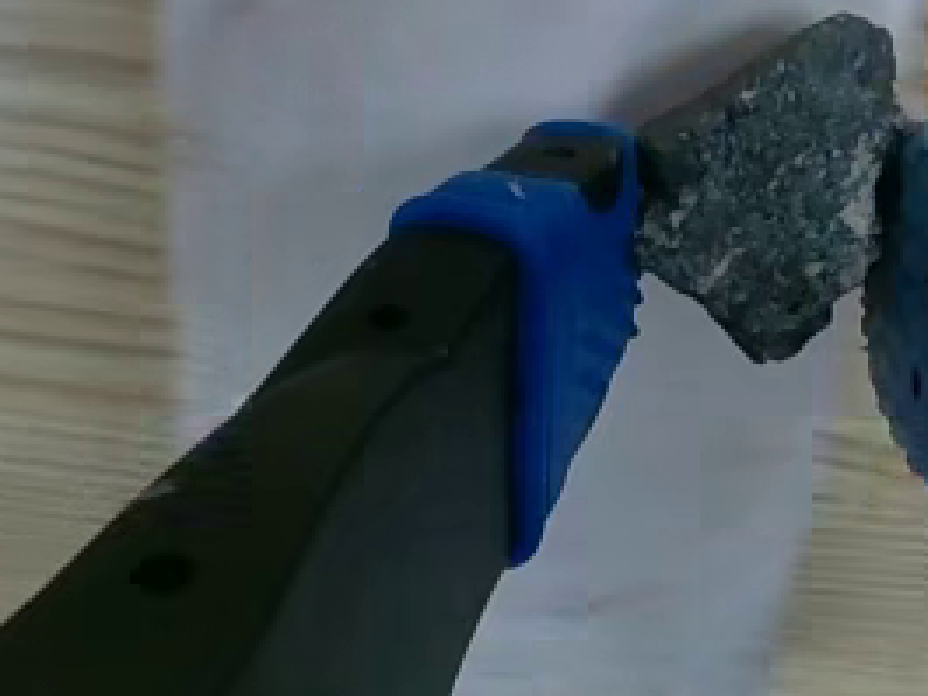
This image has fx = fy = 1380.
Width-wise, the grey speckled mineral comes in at 2.2 centimetres.
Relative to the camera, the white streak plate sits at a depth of 12.0 centimetres.
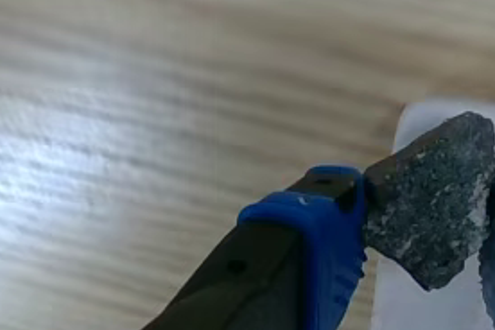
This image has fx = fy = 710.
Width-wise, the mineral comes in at 2.3 centimetres.
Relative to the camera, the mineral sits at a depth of 13.0 centimetres.
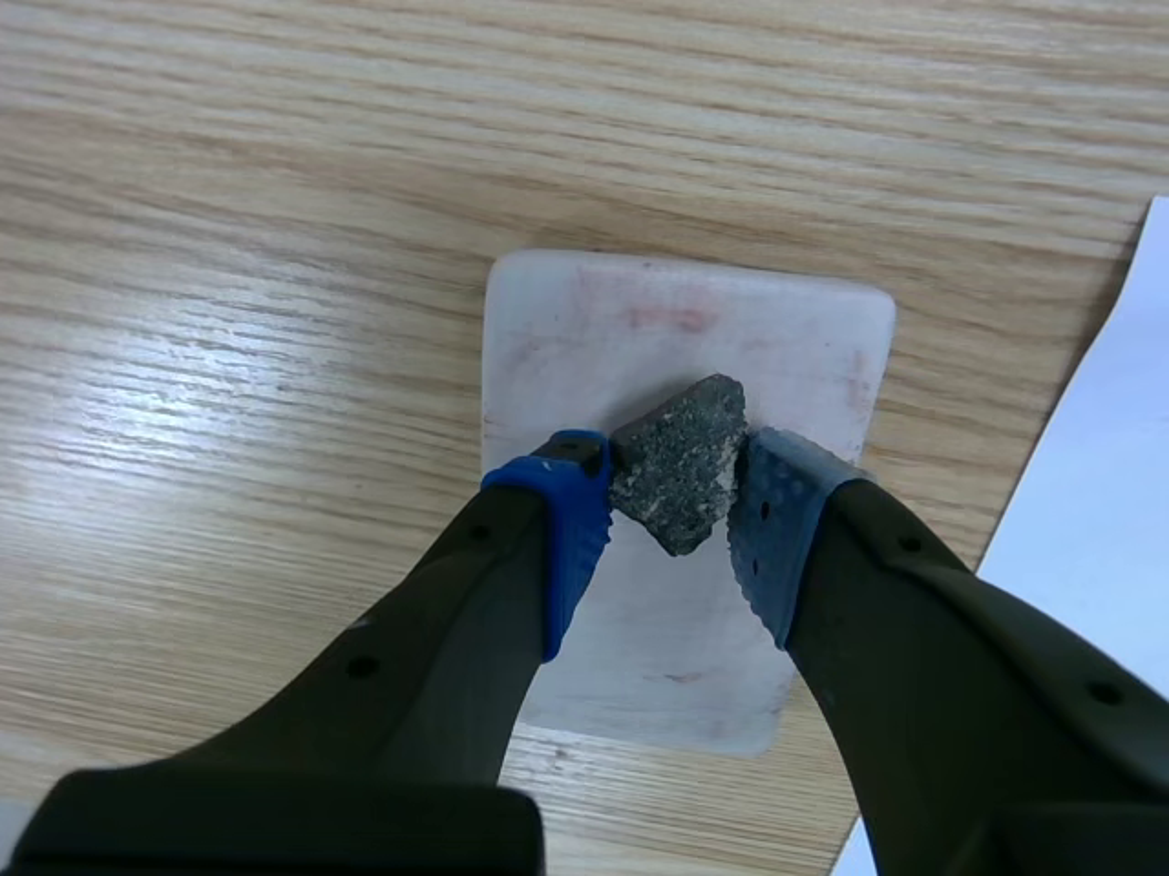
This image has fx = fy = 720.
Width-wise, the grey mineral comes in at 2.2 centimetres.
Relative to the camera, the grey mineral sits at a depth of 12.9 centimetres.
